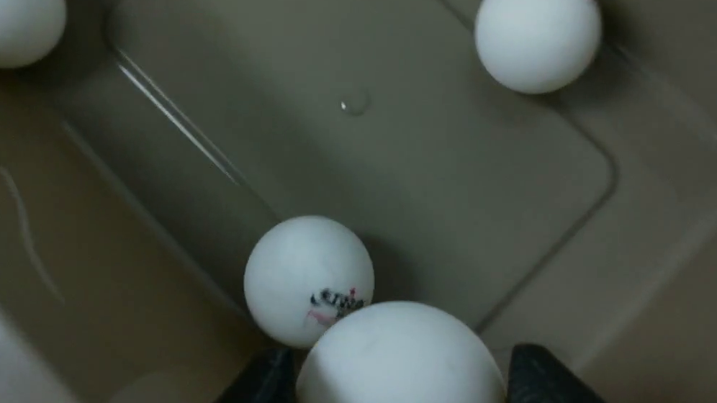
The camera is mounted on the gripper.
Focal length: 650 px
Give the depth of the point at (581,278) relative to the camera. 9 in
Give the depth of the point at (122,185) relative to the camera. 9 in
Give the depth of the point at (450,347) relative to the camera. 5 in
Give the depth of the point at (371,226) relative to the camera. 9 in
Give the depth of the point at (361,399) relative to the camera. 4 in
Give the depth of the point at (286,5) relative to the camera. 9 in
